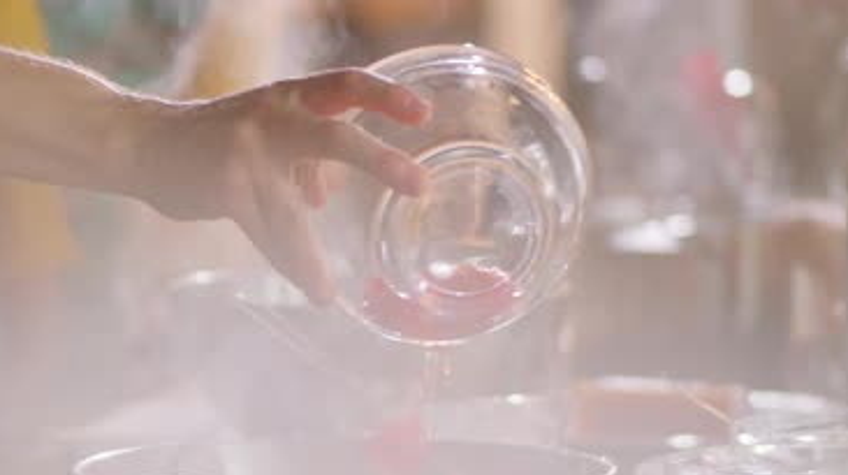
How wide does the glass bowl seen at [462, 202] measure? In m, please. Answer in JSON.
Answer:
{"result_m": 0.17}
